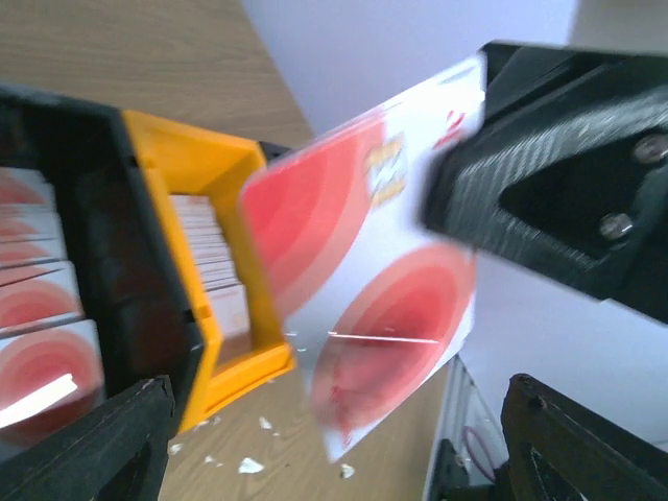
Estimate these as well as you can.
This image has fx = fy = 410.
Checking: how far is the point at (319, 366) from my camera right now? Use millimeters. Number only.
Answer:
83
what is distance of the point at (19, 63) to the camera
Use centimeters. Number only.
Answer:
27.4
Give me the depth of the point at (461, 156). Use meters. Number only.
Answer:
0.077
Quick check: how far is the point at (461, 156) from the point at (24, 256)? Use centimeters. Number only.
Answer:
22.7
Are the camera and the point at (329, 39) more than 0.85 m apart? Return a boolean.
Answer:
False
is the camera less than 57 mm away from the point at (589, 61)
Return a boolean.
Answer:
False
